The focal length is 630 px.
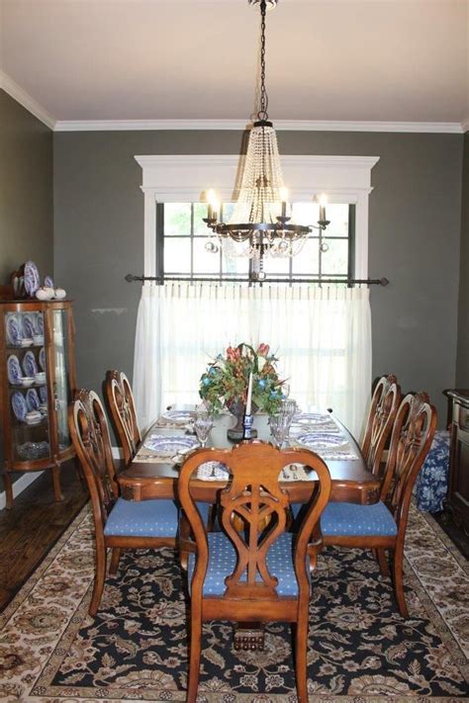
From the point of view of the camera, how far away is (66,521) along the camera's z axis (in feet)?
12.8

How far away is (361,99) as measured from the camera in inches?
170

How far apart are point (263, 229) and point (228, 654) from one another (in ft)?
5.84

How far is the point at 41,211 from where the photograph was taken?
4.82 meters

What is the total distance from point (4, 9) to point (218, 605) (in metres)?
2.83

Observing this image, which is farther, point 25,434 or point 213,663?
point 25,434

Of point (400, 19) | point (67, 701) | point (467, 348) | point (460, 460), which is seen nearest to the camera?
point (67, 701)

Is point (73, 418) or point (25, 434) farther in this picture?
point (25, 434)

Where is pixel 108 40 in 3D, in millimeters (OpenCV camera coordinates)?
(-674, -1666, 3357)

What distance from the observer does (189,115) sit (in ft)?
15.5

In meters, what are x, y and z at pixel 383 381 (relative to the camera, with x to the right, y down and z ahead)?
(0.82, 0.16, 3.44)

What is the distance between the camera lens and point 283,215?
281 centimetres

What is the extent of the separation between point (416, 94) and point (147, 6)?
80.4 inches

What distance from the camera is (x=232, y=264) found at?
5.14 metres

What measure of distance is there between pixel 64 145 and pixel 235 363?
293cm

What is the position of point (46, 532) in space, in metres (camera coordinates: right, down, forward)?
(-1.11, 1.07, 3.71)

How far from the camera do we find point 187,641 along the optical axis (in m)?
2.59

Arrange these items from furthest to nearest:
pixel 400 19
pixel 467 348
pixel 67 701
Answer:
pixel 467 348 > pixel 400 19 > pixel 67 701

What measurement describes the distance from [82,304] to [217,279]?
1.13 metres

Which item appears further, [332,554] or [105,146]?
[105,146]

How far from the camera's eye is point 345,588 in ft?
10.0

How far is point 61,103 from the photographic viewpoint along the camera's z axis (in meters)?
4.49

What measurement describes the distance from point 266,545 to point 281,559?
24 cm
